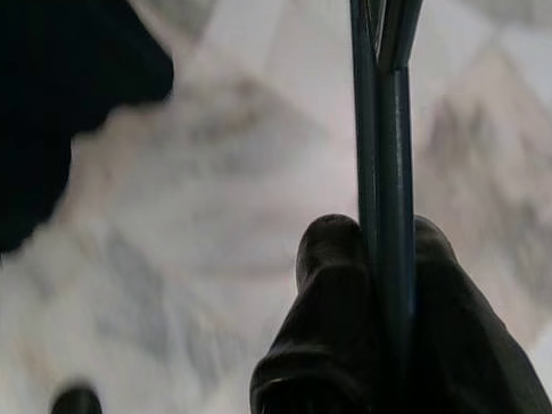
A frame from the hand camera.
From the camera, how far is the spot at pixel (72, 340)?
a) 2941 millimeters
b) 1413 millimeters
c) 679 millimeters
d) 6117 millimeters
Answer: c
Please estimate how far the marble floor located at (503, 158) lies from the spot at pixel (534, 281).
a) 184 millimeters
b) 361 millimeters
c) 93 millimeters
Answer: a
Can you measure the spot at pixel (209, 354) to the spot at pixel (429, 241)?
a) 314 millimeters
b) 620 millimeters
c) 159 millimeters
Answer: b
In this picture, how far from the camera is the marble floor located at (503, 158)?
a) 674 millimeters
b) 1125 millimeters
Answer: a
